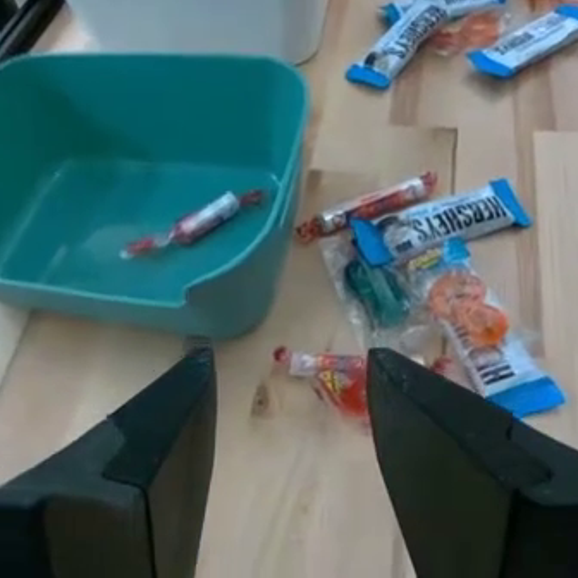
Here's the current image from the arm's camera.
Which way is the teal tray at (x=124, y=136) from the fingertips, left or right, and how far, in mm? 87 mm left.
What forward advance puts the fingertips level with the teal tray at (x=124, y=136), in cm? Approx. 27 cm.
